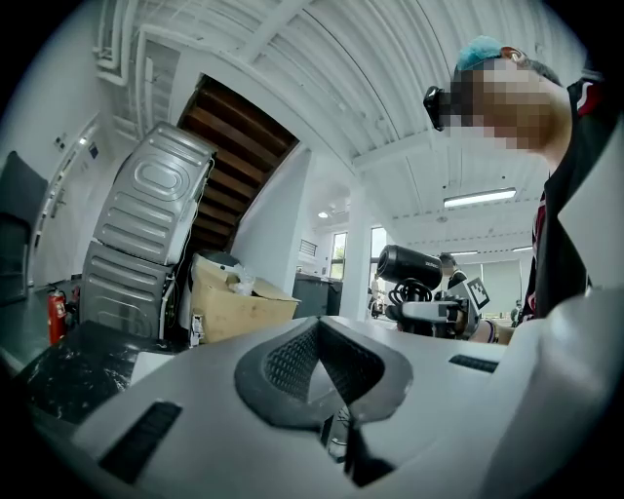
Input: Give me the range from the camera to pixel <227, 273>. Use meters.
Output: 1.14
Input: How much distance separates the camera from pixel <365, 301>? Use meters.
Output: 1.72
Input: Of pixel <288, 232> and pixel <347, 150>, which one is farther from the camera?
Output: pixel <347, 150>
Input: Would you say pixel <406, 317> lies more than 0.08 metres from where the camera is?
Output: Yep.
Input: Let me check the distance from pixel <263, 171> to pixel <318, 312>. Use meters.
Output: 2.02
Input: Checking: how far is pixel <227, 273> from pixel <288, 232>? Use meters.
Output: 0.65
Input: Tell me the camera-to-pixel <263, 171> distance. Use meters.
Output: 1.88
